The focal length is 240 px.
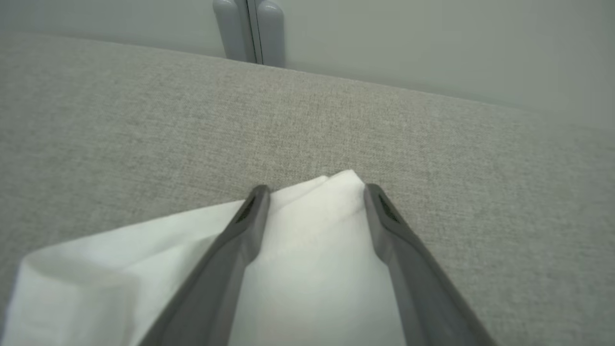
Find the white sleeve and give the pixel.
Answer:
(307, 250)

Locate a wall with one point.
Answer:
(432, 43)

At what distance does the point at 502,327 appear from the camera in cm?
8.0

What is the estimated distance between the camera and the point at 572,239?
103mm

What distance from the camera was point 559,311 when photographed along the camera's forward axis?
0.09 meters

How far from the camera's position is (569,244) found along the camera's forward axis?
0.329ft

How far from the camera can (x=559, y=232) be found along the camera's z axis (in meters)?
0.10

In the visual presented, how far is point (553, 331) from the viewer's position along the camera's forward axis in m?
0.08
